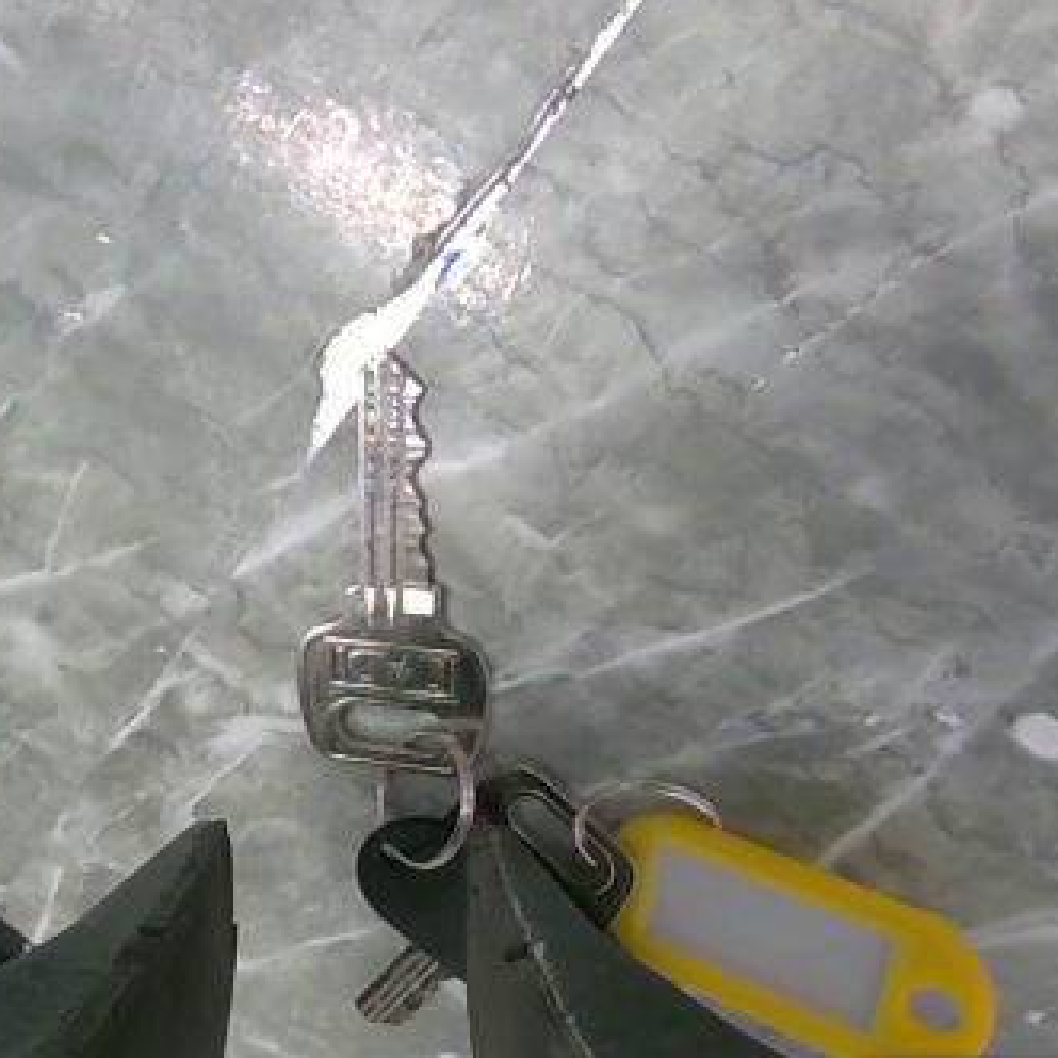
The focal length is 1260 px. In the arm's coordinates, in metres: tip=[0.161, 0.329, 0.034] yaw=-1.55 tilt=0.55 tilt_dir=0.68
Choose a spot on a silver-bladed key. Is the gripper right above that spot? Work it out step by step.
Silver-bladed key: pixel (397, 685)
Where the gripper would land: (406, 771)
Error right in the image: about -0.001 m
Error up in the image: about 0.013 m
Image right, in the arm's axes = (cos(yaw), sin(yaw)) = (cos(-1.55), sin(-1.55)) = (0.021, -1.000)
Image up, in the arm's axes = (-sin(yaw), cos(yaw)) = (1.000, 0.021)
Move = error right * image right + error up * image up = -0.001 * (0.021, -1.000) + 0.013 * (1.000, 0.021) = (0.013, 0.001) m
Target = tip + move = (0.161, 0.329) + (0.013, 0.001) = (0.174, 0.330) m
Length of the move = sqrt(0.013^2 + 0.001^2) = 0.013 m
Lined up (within 0.02 m)? 0.013 < 0.02, so yes
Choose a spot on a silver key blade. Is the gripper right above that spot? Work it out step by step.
Silver key blade: pixel (397, 583)
Where the gripper would land: (406, 771)
Error right in the image: about -0.001 m
Error up in the image: about 0.027 m
Image right, in the arm's axes = (cos(yaw), sin(yaw)) = (cos(-1.55), sin(-1.55)) = (0.021, -1.000)
Image up, in the arm's axes = (-sin(yaw), cos(yaw)) = (1.000, 0.021)
Move = error right * image right + error up * image up = -0.001 * (0.021, -1.000) + 0.027 * (1.000, 0.021) = (0.027, 0.002) m
Target = tip + move = (0.161, 0.329) + (0.027, 0.002) = (0.188, 0.331) m
Length of the move = sqrt(0.027^2 + 0.002^2) = 0.027 m
Lined up (within 0.02 m)? 0.027 >= 0.02, so no
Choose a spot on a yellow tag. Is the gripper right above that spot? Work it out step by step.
Yellow tag: pixel (781, 941)
Where the gripper would land: (406, 771)
Error right in the image: about 0.050 m
Error up in the image: about -0.009 m
Image right, in the arm's axes = (cos(yaw), sin(yaw)) = (cos(-1.55), sin(-1.55)) = (0.021, -1.000)
Image up, in the arm's axes = (-sin(yaw), cos(yaw)) = (1.000, 0.021)
Move = error right * image right + error up * image up = 0.050 * (0.021, -1.000) + (-0.009) * (1.000, 0.021) = (-0.008, -0.050) m
Target = tip + move = (0.161, 0.329) + (-0.008, -0.050) = (0.153, 0.279) m
Length of the move = sqrt((-0.008)^2 + (-0.050)^2) = 0.051 m
Lined up (within 0.02 m)? 0.051 >= 0.02, so no
